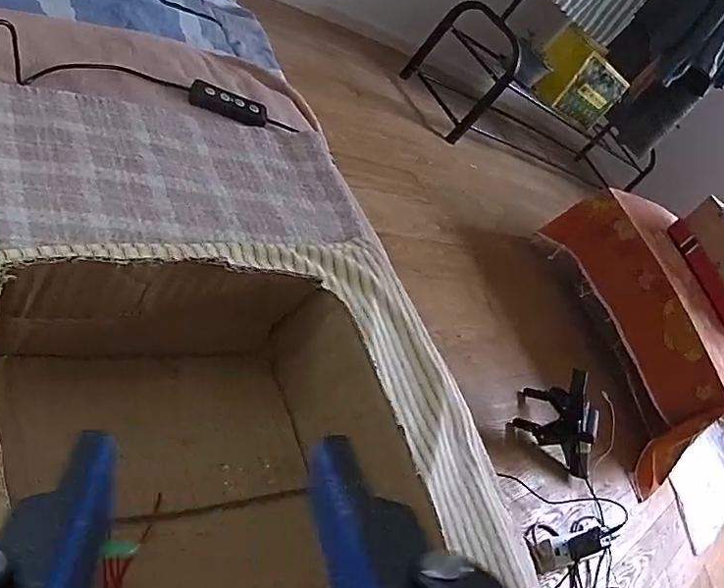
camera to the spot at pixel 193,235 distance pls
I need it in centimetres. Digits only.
36.1
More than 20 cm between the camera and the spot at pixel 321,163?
Yes.
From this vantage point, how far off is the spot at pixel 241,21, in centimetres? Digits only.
65.2
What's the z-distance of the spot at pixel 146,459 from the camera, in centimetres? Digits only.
24.6
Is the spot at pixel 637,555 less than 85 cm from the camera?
No.
